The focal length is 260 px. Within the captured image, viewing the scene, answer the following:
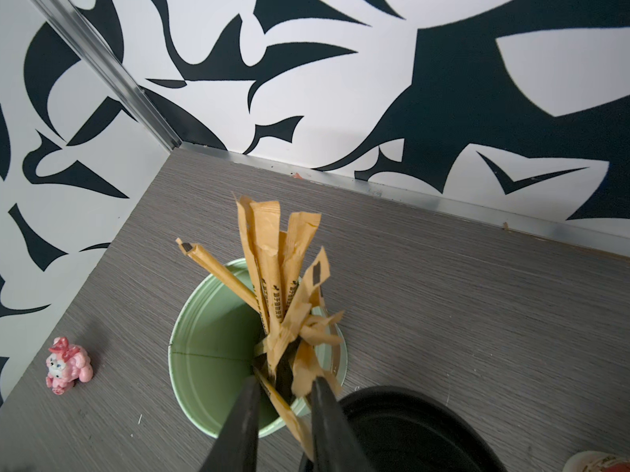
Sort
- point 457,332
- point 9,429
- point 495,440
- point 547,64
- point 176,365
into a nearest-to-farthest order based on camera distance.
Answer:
point 176,365 < point 547,64 < point 495,440 < point 457,332 < point 9,429

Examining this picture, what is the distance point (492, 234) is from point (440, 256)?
0.206 ft

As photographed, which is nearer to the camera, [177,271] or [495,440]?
[495,440]

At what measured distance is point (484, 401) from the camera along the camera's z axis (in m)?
0.261

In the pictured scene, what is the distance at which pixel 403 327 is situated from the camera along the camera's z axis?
11.85 inches

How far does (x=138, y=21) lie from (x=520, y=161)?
1.566 ft

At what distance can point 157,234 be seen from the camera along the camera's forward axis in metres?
0.431

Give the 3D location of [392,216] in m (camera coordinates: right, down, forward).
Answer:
(0.100, -0.024, 0.362)

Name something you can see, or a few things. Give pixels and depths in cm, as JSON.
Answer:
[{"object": "brown paper-wrapped sticks", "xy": [273, 261], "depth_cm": 13.4}, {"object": "mint-green cylindrical holder", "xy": [211, 360], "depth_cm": 19.9}]

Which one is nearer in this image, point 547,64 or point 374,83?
point 547,64

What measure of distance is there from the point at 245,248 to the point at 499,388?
273mm

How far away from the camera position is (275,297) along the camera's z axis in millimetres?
139

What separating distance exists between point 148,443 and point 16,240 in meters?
0.367

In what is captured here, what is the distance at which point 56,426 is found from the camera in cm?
32.8

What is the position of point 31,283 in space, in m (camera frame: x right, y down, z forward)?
(-0.488, 0.076, 0.408)

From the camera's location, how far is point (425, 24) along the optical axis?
21.7 cm

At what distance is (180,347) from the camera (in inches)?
6.92

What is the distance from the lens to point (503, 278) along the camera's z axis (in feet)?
0.999
